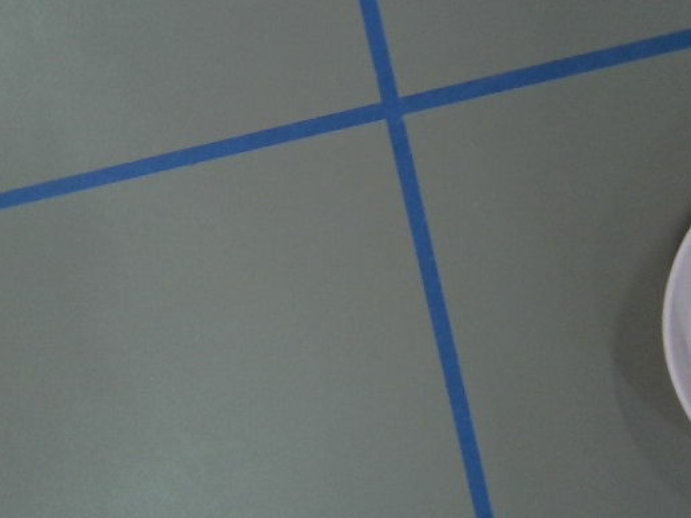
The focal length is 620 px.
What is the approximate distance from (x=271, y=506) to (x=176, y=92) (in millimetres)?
256

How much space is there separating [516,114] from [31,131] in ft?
0.94

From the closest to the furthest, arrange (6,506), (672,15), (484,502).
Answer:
(672,15), (484,502), (6,506)

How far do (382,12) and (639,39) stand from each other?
0.14 meters

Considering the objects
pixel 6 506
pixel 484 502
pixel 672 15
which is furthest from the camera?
pixel 6 506

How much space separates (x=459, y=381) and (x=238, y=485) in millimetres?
150

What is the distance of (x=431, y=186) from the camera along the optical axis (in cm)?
35.3

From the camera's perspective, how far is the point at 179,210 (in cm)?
36.5

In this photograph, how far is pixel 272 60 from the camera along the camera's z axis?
13.81 inches

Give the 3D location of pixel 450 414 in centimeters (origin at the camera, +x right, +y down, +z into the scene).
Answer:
(6.1, 9.1, 36.8)

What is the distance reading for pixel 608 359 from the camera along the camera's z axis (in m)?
0.36

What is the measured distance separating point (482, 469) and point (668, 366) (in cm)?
11.9

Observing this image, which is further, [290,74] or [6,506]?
[6,506]

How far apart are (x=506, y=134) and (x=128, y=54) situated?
8.78 inches

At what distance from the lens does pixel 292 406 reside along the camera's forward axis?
14.75 inches

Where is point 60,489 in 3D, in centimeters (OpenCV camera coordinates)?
(-18.2, 14.7, 39.3)

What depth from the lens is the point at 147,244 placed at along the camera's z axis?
1.212 feet

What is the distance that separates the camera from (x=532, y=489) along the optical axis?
14.55 inches

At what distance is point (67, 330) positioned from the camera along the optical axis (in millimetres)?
380

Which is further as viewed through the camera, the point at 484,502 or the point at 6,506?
the point at 6,506

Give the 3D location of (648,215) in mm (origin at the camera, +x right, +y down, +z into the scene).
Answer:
(167, -24, 346)

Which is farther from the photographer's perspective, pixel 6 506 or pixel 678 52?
pixel 6 506

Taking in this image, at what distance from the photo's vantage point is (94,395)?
384mm
